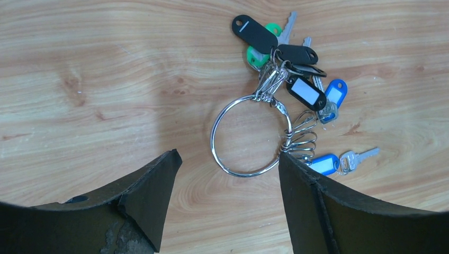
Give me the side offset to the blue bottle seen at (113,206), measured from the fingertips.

no blue bottle in this image

